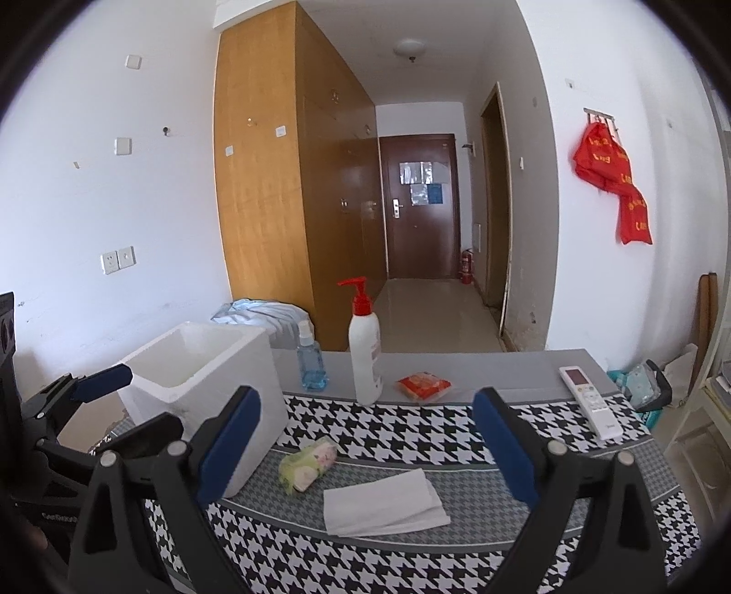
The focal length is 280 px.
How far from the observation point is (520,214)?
1550 millimetres

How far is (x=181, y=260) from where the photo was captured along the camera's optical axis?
122.1 centimetres

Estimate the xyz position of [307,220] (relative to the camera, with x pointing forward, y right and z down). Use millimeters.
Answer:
(1427, -313, -482)

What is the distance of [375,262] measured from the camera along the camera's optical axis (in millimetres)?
3215

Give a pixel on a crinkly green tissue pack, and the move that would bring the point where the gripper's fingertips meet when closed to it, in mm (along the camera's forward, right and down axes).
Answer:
(307, 464), offset (158, -69, 143)

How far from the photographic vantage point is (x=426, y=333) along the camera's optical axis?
2311mm

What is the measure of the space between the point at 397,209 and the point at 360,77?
1.846 metres

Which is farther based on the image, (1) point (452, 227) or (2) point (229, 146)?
(1) point (452, 227)

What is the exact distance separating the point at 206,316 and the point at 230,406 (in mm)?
1604

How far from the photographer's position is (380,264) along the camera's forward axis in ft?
11.466

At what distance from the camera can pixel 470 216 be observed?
3435 mm

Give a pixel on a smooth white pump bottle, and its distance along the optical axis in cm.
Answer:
(364, 361), 40.1 cm

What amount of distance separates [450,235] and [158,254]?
339.9cm

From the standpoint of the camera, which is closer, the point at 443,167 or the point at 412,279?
the point at 443,167

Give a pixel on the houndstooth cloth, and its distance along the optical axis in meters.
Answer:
[411, 425], 0.376 meters

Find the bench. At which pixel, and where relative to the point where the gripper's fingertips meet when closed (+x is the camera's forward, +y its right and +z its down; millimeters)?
[480,366], offset (369, 218, 69)

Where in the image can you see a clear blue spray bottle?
(311, 361)

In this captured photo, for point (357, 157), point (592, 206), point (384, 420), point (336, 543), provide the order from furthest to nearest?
1. point (357, 157)
2. point (592, 206)
3. point (384, 420)
4. point (336, 543)

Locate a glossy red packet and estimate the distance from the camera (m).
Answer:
(424, 385), 0.428 m

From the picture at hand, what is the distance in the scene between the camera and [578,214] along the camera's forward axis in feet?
3.154

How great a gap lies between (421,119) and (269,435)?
397.7 cm

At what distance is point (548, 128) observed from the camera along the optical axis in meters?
0.899

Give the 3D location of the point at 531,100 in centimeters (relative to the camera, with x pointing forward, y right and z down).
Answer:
(97.0, 88.1, -112.2)
